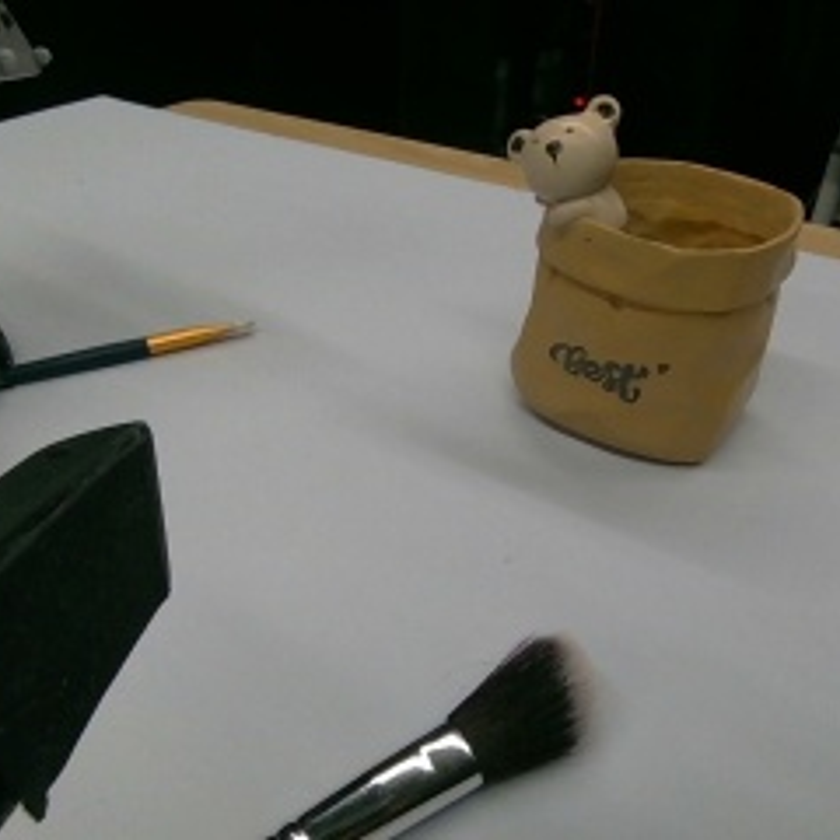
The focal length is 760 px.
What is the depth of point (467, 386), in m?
0.29
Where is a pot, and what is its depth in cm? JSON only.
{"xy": [652, 316], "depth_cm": 21.8}
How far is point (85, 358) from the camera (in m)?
0.30
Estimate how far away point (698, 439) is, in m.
0.24
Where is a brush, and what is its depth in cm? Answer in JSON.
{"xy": [99, 355], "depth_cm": 29.8}
